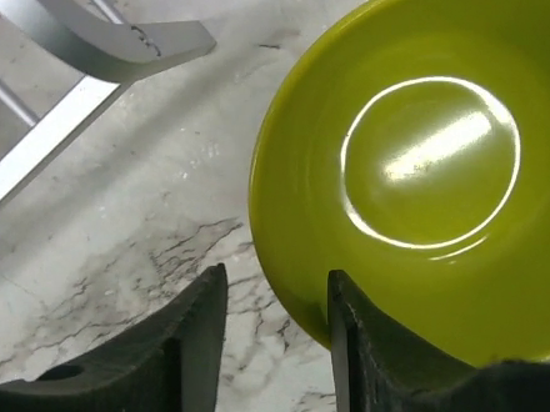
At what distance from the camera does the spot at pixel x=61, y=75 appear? 17 cm
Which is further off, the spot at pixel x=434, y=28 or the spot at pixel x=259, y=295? The spot at pixel x=259, y=295
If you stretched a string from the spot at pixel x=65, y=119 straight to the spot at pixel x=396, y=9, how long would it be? 8 cm
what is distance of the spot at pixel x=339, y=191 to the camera 17 cm
